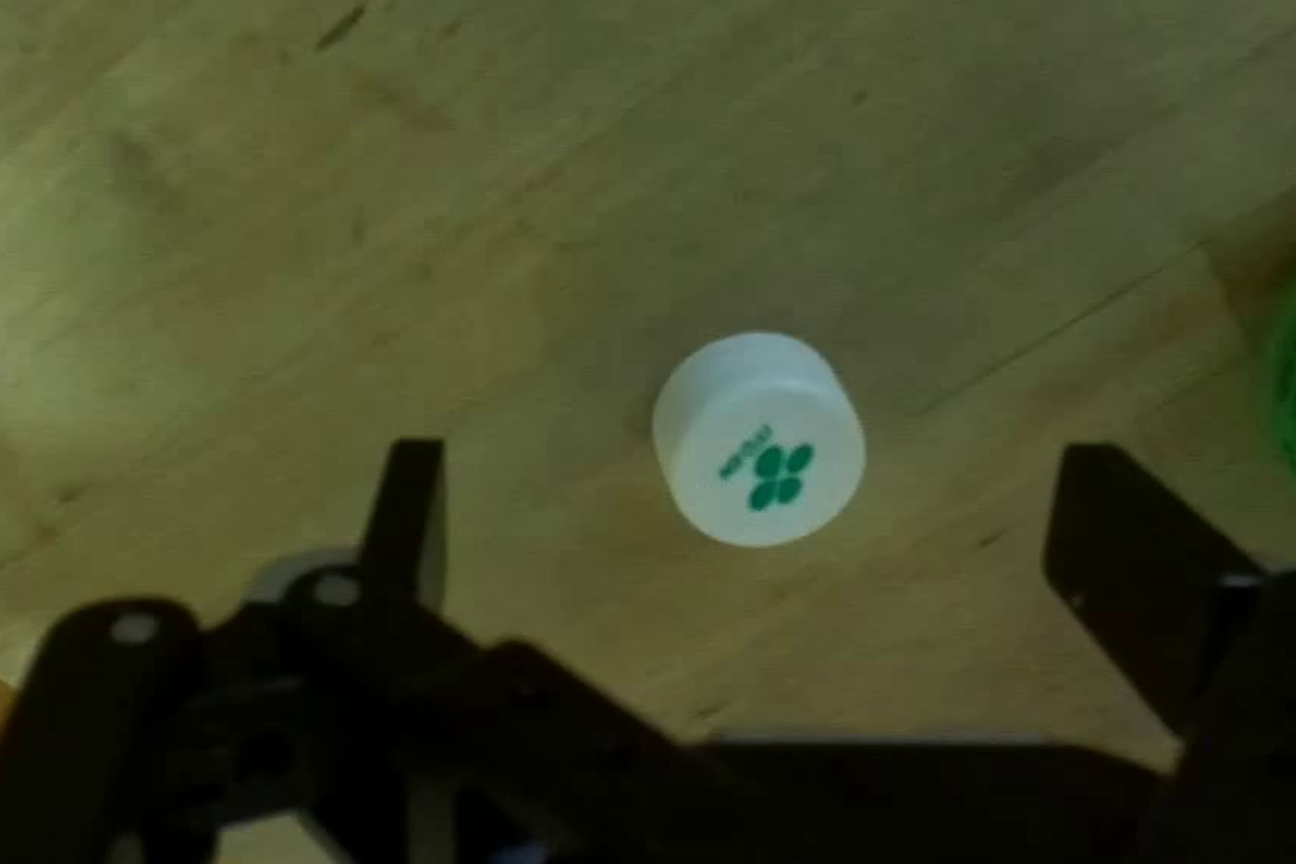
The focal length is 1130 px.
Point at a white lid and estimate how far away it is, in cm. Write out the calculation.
Pixel: (758, 434)
Endpoints: (719, 342), (797, 537)
Apparent size = √((797 - 719)² + (537 - 342)²) = 210 px
True size ≈ 3.2 cm
Distance from the camera = focal length × true size / apparent size = 1130 × 3.2 / 210 = 17.2 cm
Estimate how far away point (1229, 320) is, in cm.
17.7
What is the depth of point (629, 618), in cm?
19.8
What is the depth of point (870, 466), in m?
0.186
